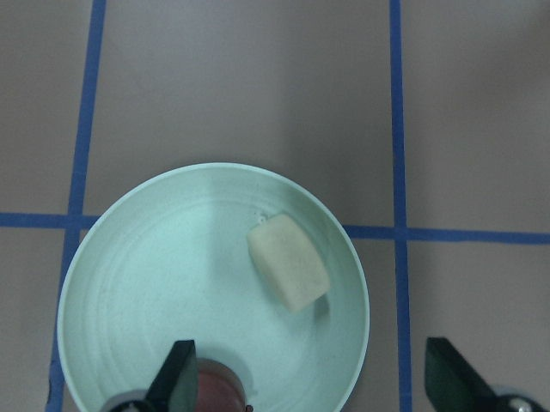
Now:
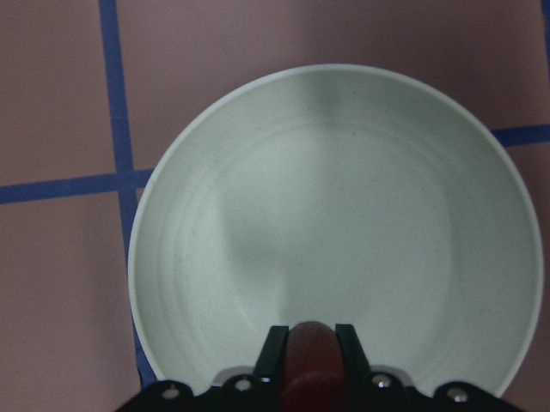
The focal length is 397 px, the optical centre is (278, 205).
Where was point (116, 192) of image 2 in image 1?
[63, 230]
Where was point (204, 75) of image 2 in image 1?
[151, 154]
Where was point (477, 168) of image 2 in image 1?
[335, 251]
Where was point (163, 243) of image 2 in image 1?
[94, 274]
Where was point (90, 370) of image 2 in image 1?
[7, 375]
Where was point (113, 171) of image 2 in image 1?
[65, 213]
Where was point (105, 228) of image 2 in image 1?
[47, 257]
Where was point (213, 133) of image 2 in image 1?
[150, 197]
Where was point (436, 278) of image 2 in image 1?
[301, 329]
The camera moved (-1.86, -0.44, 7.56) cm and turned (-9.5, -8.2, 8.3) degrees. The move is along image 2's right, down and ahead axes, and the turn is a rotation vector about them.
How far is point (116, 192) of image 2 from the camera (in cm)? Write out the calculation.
Same point in image 1: (63, 230)
Lens distortion: small
With the camera's turn undone = (63, 230) rotated by (9.5, 8.2, -8.3) degrees = (133, 190)
Shift in x = 133 - 116 = 17 px
Pixels from centre = 133 - 278 = -145 px
Depth = (focal length * move right - pixels from centre * move ahead) / shift = (397 * (-1.86) - (-145) * 7.56) / 17 = (-738.42 - (-1096.2)) / 17 = 357.78 / 17 = 21.0 cm
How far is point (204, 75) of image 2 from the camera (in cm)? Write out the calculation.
Same point in image 1: (151, 154)
Lens distortion: small
With the camera's turn undone = (151, 154) rotated by (9.5, 8.2, -8.3) degrees = (198, 103)
Shift in y = 103 - 75 = 28 px
Pixels from centre = 103 - 205 = -102 px
Depth = (focal length * move down - pixels from centre * move ahead) / shift = (397 * (-0.44) - (-102) * 7.56) / 28 = (-174.68 - (-771.12)) / 28 = 596.44 / 28 = 21.3 cm
